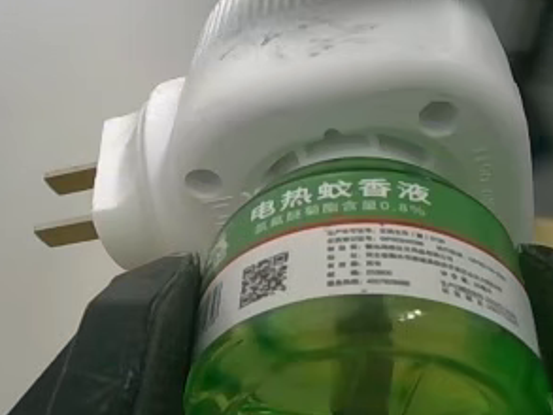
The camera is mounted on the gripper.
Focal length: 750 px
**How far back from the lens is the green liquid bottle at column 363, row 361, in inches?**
I'd estimate 2.9 inches.

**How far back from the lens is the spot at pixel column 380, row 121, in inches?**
I'd estimate 3.8 inches.

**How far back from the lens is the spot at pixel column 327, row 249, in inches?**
I'd estimate 3.1 inches.

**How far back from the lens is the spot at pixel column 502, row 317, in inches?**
I'd estimate 3.0 inches.

